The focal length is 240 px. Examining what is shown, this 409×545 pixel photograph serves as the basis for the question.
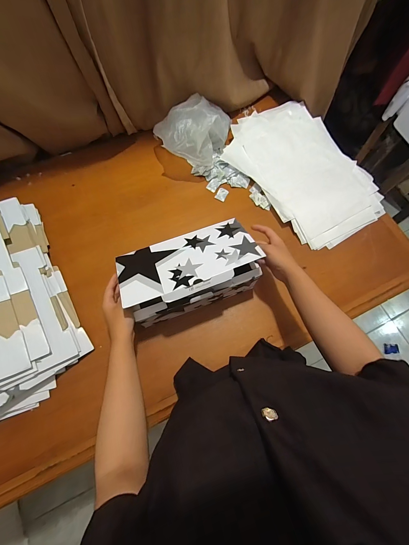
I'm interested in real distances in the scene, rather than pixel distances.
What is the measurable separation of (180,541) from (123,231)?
594mm

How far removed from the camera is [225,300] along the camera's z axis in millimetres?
584

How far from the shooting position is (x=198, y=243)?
505mm

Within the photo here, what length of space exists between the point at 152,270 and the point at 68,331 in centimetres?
24.1

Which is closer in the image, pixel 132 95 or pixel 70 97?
pixel 70 97

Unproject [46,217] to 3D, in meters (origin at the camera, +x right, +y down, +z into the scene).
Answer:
(-0.416, -0.143, 0.635)

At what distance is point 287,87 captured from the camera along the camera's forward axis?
0.752 m

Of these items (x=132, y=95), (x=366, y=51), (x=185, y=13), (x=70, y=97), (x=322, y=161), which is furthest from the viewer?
(x=366, y=51)

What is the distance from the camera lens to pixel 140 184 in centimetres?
69.0

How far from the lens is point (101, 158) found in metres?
0.718

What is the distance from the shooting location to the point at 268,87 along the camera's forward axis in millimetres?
791

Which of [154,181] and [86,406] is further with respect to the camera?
[154,181]

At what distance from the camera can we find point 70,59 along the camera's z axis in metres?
0.505

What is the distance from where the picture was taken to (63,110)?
0.569 m

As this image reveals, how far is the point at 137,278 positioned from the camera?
46.2 cm

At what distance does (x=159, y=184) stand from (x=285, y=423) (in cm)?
64.6

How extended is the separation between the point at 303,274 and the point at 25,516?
1.471m

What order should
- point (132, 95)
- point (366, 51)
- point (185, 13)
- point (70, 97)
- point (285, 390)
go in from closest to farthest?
1. point (285, 390)
2. point (185, 13)
3. point (70, 97)
4. point (132, 95)
5. point (366, 51)

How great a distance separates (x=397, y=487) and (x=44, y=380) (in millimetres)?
575

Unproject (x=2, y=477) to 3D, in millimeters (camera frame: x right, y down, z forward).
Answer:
(-389, 394, 465)

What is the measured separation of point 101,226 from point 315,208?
57.2 centimetres

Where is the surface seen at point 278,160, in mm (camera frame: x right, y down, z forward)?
(214, -322, 696)

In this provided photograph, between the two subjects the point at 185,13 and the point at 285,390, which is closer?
the point at 285,390
